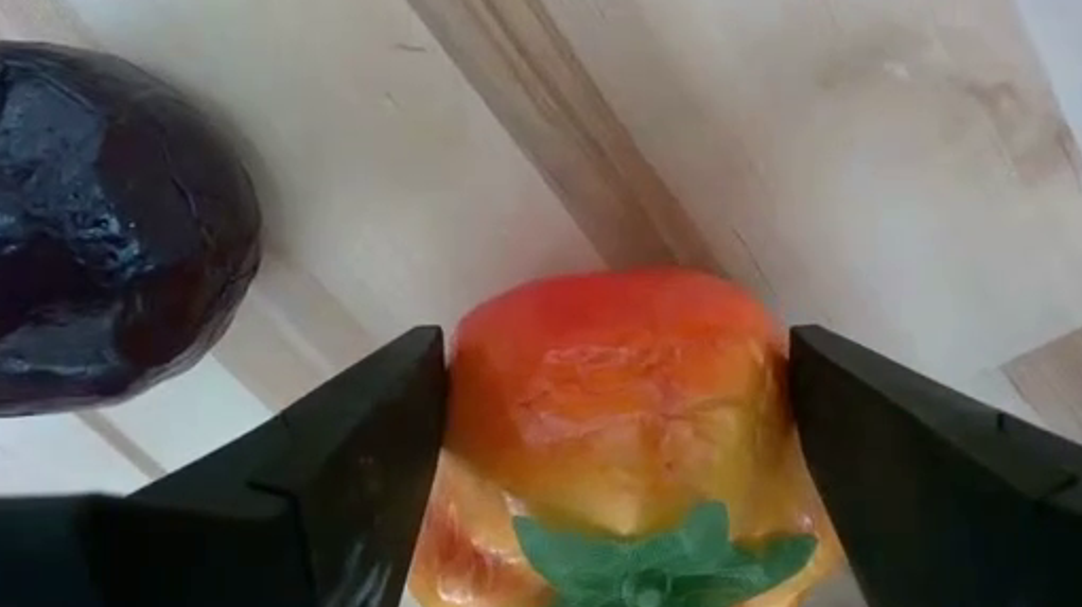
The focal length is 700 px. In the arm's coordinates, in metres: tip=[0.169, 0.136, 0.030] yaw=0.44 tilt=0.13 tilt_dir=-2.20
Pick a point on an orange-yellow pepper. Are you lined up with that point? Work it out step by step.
Orange-yellow pepper: at (620, 417)
Where the gripper would land: (617, 354)
Offset right in the picture ≈ 0.001 m
Offset up in the picture ≈ 0.000 m
Picture right, in the arm's axes = (cos(yaw), sin(yaw)) = (cos(0.44), sin(0.44)) = (0.905, 0.426)
Picture up, in the arm's axes = (-sin(yaw), cos(yaw)) = (-0.426, 0.905)
Move = offset right * picture right + offset up * picture up = 0.001 * (0.905, 0.426) + 0.000 * (-0.426, 0.905) = (0.001, 0.000) m
Target = tip + move = (0.169, 0.136) + (0.001, 0.000) = (0.170, 0.136) m
Length of the move = sqrt(0.001^2 + 0.000^2) = 0.001 m
Lined up (within 0.02 m)? 0.001 < 0.02, so yes
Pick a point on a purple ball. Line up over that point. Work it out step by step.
Purple ball: at (56, 226)
Where the gripper would land: (617, 354)
Offset right in the picture ≈ -0.079 m
Offset up in the picture ≈ 0.023 m
Picture right, in the arm's axes = (cos(yaw), sin(yaw)) = (cos(0.44), sin(0.44)) = (0.905, 0.426)
Picture up, in the arm's axes = (-sin(yaw), cos(yaw)) = (-0.426, 0.905)
Move = offset right * picture right + offset up * picture up = -0.079 * (0.905, 0.426) + 0.023 * (-0.426, 0.905) = (-0.081, -0.013) m
Target = tip + move = (0.169, 0.136) + (-0.081, -0.013) = (0.088, 0.123) m
Length of the move = sqrt((-0.081)^2 + (-0.013)^2) = 0.082 m
Lined up before the move (within 0.02 m)? 0.082 >= 0.02, so no
